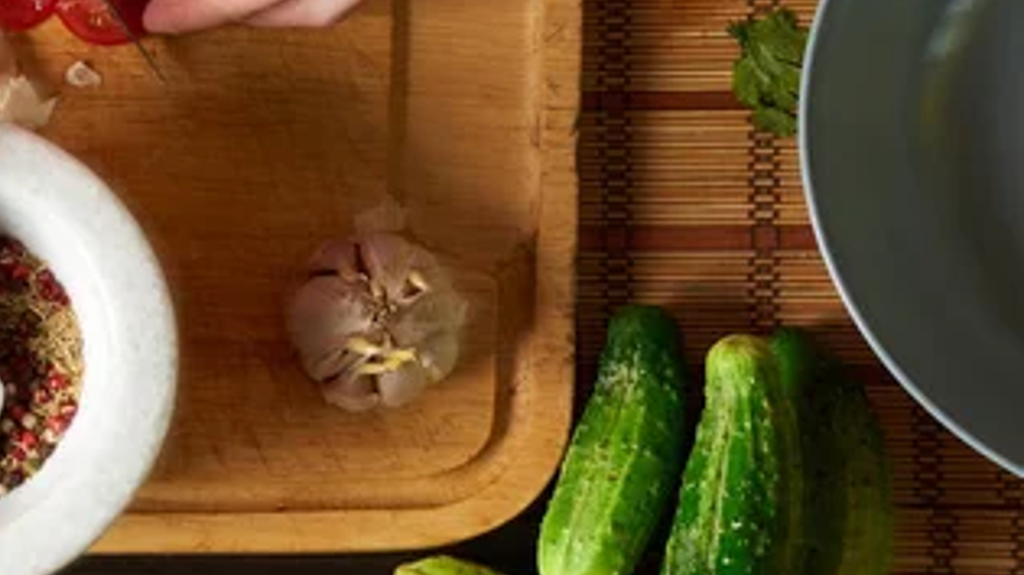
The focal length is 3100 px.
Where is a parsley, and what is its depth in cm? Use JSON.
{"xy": [772, 69], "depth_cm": 92.7}
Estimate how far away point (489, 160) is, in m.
0.929
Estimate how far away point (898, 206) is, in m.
0.908
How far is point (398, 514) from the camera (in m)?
0.924
